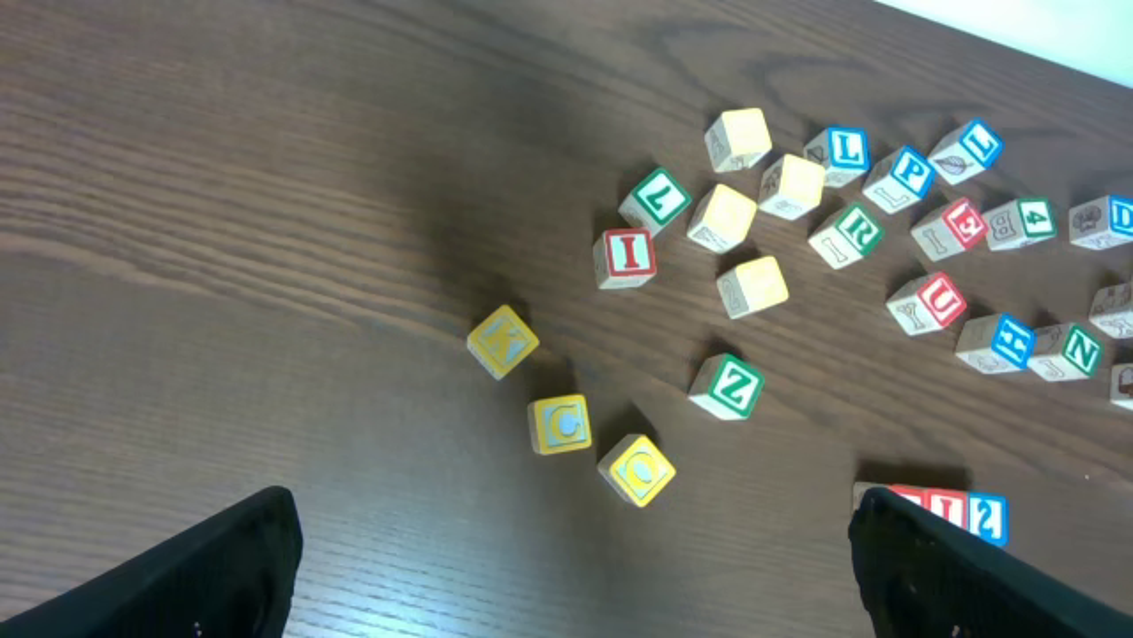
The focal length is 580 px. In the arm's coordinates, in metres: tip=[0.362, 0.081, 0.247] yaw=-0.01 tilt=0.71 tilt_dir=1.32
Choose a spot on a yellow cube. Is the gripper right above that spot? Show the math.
Yellow cube: pixel (501, 339)
Spot straight below the gripper: (479, 470)
Offset right in the picture ≈ 0.007 m
Offset up in the picture ≈ 0.073 m
Picture right, in the arm's axes = (cos(yaw), sin(yaw)) = (cos(-0.01), sin(-0.01)) = (1.000, -0.010)
Picture up, in the arm's axes = (-sin(yaw), cos(yaw)) = (0.010, 1.000)
Move = offset right × picture right + offset up × picture up = 0.007 × (1.000, -0.010) + 0.073 × (0.010, 1.000) = (0.008, 0.073) m
New position = tip + move = (0.362, 0.081) + (0.008, 0.073) = (0.370, 0.154) m
Distance to move = √(0.008² + 0.073²) = 0.073 m
Lined up (within 0.02 m)? 0.073 ≥ 0.02, so no
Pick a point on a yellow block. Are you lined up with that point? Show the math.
Yellow block: pixel (556, 415)
Spot straight below the gripper: (479, 470)
Offset right in the picture ≈ 0.040 m
Offset up in the picture ≈ 0.031 m
Picture right, in the arm's axes = (cos(yaw), sin(yaw)) = (cos(-0.01), sin(-0.01)) = (1.000, -0.010)
Picture up, in the arm's axes = (-sin(yaw), cos(yaw)) = (0.010, 1.000)
Move = offset right × picture right + offset up × picture up = 0.040 × (1.000, -0.010) + 0.031 × (0.010, 1.000) = (0.040, 0.031) m
New position = tip + move = (0.362, 0.081) + (0.040, 0.031) = (0.402, 0.112) m
Distance to move = √(0.040² + 0.031²) = 0.051 m
Lined up (within 0.02 m)? 0.051 ≥ 0.02, so no
